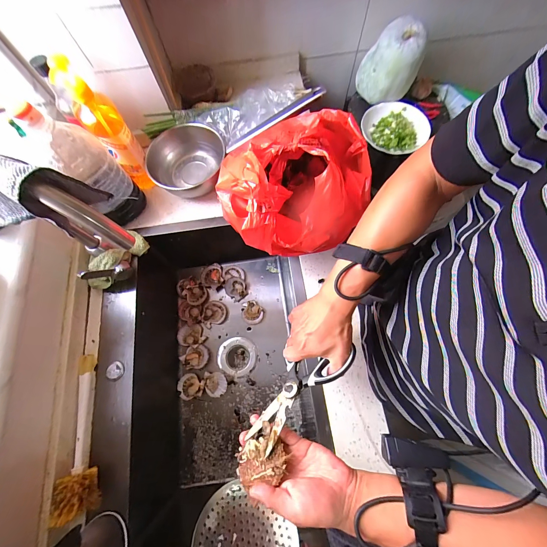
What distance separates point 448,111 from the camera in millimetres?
766

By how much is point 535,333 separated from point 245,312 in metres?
0.63

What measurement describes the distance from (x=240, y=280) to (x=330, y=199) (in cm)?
44.7

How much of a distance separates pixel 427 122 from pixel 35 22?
0.92 metres

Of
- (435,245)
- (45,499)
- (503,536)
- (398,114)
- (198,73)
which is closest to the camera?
(503,536)

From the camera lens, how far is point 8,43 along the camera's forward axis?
0.47 meters

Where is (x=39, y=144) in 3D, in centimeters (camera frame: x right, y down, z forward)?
(-39.1, -21.5, 42.7)

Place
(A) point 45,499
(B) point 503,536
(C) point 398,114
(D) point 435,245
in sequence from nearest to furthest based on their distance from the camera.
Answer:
(B) point 503,536 < (D) point 435,245 < (A) point 45,499 < (C) point 398,114

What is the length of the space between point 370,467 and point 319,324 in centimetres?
30.4

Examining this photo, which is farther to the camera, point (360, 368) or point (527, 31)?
point (527, 31)

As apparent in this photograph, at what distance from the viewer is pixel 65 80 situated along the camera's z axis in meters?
0.44

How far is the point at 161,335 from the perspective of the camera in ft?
2.33

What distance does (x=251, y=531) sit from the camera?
0.43 meters

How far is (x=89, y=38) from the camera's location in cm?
48.1

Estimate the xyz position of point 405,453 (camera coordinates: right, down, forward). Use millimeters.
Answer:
(160, 219, 311)

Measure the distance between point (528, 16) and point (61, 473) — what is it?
1.57 m

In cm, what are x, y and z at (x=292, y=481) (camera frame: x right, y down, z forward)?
(2.3, 25.3, 31.1)

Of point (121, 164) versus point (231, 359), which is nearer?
point (121, 164)

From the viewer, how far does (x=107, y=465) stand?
47.3 centimetres

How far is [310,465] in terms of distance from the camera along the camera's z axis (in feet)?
1.08

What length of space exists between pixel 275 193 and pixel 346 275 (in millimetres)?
160

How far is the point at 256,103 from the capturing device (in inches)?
24.44

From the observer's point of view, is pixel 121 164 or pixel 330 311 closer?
pixel 330 311
